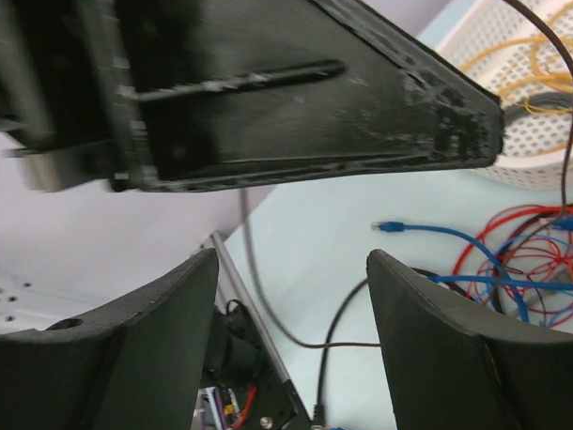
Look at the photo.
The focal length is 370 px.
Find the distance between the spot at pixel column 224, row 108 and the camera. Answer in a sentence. From the look of it, the spot at pixel column 224, row 108 is 4 inches from the camera.
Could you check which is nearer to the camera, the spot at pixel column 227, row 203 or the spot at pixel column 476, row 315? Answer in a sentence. Measured from the camera, the closer of the spot at pixel column 227, row 203 and the spot at pixel column 476, row 315 is the spot at pixel column 476, row 315.
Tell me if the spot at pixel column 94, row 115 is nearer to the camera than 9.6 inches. Yep
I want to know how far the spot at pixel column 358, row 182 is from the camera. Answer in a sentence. The depth of the spot at pixel column 358, row 182 is 22 inches.
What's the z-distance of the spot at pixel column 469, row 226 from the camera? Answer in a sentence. From the look of it, the spot at pixel column 469, row 226 is 16 inches from the camera.
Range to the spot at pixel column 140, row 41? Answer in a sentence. The spot at pixel column 140, row 41 is at a depth of 3 inches.
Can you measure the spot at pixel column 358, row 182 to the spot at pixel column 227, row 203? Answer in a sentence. Going straight from the spot at pixel column 358, row 182 to the spot at pixel column 227, row 203 covers 11 inches.
